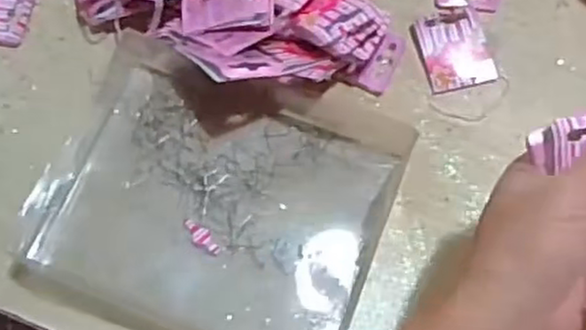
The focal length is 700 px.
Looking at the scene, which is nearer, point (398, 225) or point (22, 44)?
point (398, 225)

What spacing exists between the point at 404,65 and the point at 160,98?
174 millimetres

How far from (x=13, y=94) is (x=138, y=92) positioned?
0.091m

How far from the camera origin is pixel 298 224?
46.1 centimetres

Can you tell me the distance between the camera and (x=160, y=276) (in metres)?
0.447

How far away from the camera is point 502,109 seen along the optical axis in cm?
49.0

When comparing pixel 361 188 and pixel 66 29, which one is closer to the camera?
pixel 361 188

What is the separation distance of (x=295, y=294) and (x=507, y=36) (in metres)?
0.241

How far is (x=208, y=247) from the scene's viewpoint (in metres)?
0.455

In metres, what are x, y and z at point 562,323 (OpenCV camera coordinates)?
(0.119, 0.070, 0.313)

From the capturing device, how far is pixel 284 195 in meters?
0.471

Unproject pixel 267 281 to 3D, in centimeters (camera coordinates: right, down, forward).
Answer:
(-1.6, 7.5, 44.7)

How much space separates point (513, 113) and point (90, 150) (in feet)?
0.955

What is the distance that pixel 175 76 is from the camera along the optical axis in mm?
501

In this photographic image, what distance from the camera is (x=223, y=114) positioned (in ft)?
1.619

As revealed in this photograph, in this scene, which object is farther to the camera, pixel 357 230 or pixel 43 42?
pixel 43 42

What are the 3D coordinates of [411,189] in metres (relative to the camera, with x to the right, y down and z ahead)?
(0.079, 0.016, 0.470)

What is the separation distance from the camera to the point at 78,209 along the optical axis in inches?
18.14

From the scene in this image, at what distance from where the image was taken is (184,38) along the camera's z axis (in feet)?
1.512

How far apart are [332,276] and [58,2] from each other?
11.36 inches

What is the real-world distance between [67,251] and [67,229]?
1.5 cm
